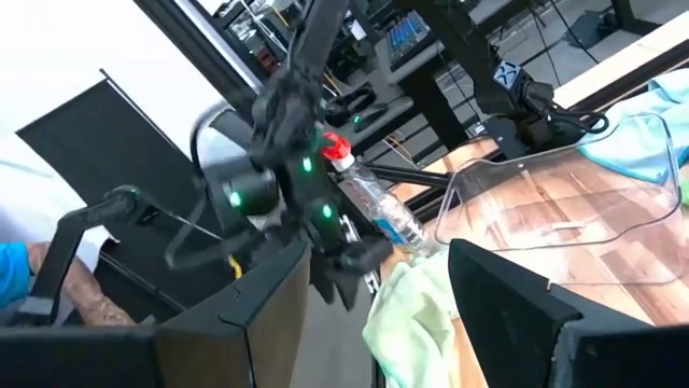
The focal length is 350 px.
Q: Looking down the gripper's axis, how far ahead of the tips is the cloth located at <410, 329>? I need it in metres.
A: About 0.280 m.
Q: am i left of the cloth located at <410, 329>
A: Yes.
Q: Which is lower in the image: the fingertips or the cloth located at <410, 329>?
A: The cloth located at <410, 329>.
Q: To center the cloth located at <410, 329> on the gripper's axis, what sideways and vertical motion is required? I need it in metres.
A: Right 0.069 m, down 0.281 m.
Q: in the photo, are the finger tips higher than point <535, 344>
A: Yes.
